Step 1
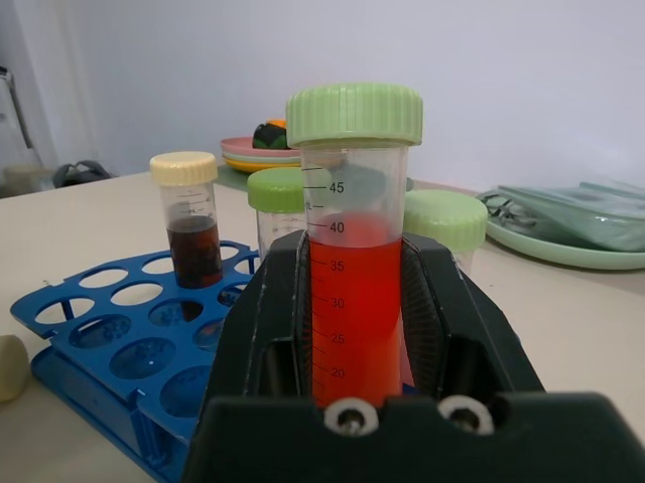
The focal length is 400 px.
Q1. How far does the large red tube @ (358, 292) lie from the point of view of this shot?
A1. ~9.5 cm

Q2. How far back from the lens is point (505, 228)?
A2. ~40.2 cm

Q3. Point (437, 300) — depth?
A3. ~7.0 cm

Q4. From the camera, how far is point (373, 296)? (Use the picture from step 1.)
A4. ~9.7 cm

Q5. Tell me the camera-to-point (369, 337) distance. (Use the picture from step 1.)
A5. ~9.9 cm

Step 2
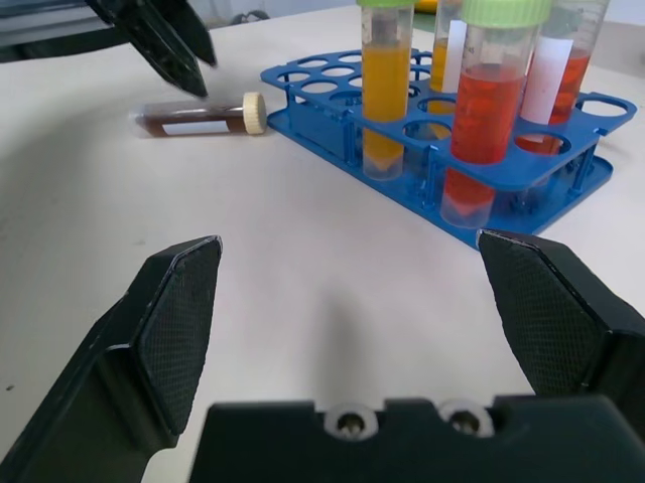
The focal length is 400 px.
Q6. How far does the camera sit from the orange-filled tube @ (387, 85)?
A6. ~22.7 cm

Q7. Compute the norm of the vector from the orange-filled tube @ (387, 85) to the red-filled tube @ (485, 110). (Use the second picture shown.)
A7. ~6.6 cm

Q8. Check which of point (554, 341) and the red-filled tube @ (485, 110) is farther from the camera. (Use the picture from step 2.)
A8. the red-filled tube @ (485, 110)

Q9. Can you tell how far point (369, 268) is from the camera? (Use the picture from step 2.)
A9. ~20.6 cm

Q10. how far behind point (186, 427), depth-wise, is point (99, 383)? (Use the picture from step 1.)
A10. ~2.6 cm

